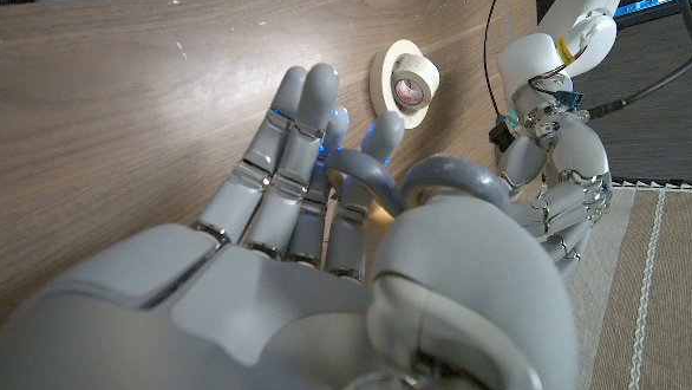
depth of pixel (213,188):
0.252 m
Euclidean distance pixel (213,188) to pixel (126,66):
0.108 m
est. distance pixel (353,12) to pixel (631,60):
1.809 m
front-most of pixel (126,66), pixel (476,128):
pixel (126,66)
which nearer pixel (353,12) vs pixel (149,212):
pixel (149,212)
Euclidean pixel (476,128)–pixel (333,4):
0.413 m
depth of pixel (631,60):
1.362 m
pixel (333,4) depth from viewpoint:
0.327 m
